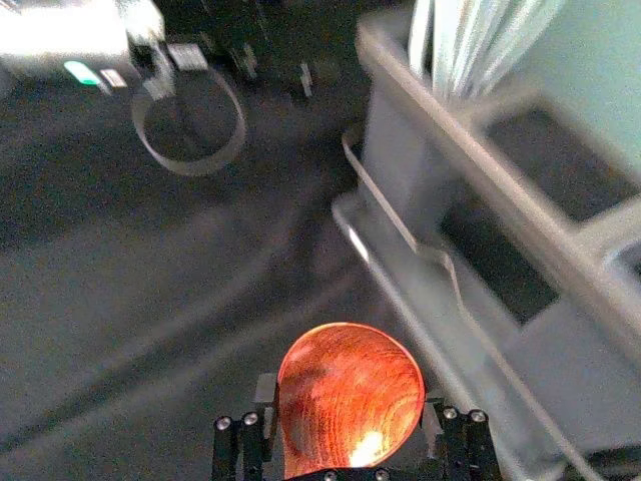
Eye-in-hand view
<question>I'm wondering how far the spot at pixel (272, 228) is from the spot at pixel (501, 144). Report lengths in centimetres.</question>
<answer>20.1 cm</answer>
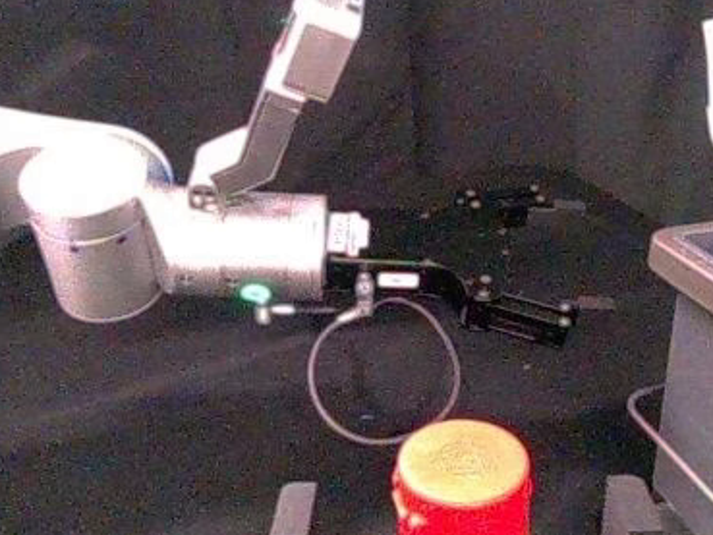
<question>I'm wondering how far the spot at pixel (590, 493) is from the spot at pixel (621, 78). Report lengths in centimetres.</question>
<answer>56.6 cm</answer>
